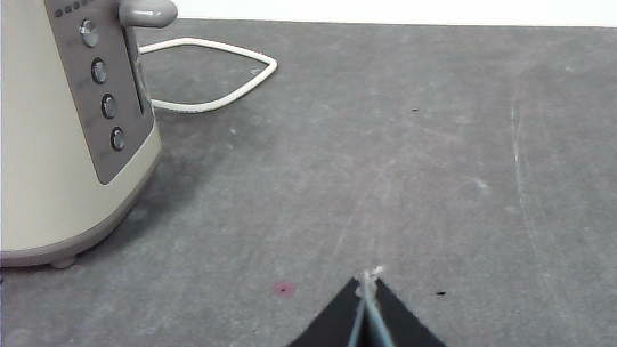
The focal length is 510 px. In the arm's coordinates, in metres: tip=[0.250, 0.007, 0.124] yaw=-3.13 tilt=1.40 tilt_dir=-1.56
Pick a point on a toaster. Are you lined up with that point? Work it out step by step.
Toaster: at (80, 128)
Going straight down, the gripper lands: below the picture
Gap right in the picture ~ -0.151 m
Gap up in the picture ~ 0.145 m
Picture right, in the arm's axes = (cos(yaw), sin(yaw)) = (cos(-3.13), sin(-3.13)) = (-1.000, -0.012)
Picture up, in the arm's axes = (-sin(yaw), cos(yaw)) = (0.012, -1.000)
Move = gap right * picture right + gap up * picture up = -0.151 * (-1.000, -0.012) + 0.145 * (0.012, -1.000) = (0.153, -0.143) m
New position = tip + move = (0.250, 0.007) + (0.153, -0.143) = (0.403, -0.136) m
Length of the move = sqrt(0.153**2 + (-0.143)**2) = 0.209 m
Lined up (within 0.02 m)? 0.209 >= 0.02, so no
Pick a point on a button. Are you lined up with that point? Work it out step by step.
Button: at (87, 30)
Going straight down, the gripper lands: below the picture
Gap right in the picture ~ -0.149 m
Gap up in the picture ~ 0.170 m
Picture right, in the arm's axes = (cos(yaw), sin(yaw)) = (cos(-3.13), sin(-3.13)) = (-1.000, -0.012)
Picture up, in the arm's axes = (-sin(yaw), cos(yaw)) = (0.012, -1.000)
Move = gap right * picture right + gap up * picture up = -0.149 * (-1.000, -0.012) + 0.170 * (0.012, -1.000) = (0.151, -0.168) m
New position = tip + move = (0.250, 0.007) + (0.151, -0.168) = (0.401, -0.161) m
Length of the move = sqrt(0.151**2 + (-0.168)**2) = 0.226 m
Lined up (within 0.02 m)? 0.226 >= 0.02, so no
